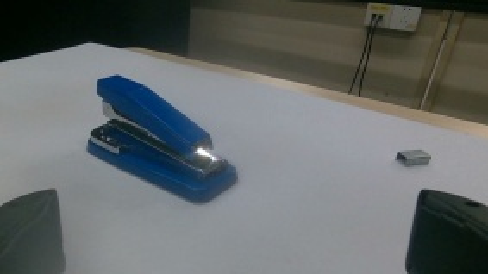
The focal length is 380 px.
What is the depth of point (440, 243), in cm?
7.7
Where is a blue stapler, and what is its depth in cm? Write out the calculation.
Position in the image: (150, 140)
Opposite edges: (143, 177), (177, 110)
Apparent size = sqrt((177 - 143)^2 + (177 - 110)^2) = 75 px
Real size: about 5.8 cm
Depth = focal length * real size / apparent size = 380 * 5.8 / 75 = 29.4 cm
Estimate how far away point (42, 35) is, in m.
0.994
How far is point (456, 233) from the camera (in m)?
0.073
